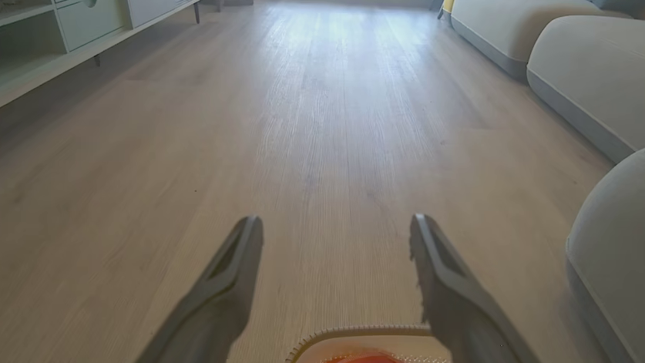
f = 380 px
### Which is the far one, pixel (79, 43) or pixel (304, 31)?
Pixel (304, 31)

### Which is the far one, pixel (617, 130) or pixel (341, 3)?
Pixel (341, 3)

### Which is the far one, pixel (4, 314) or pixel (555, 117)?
Pixel (555, 117)

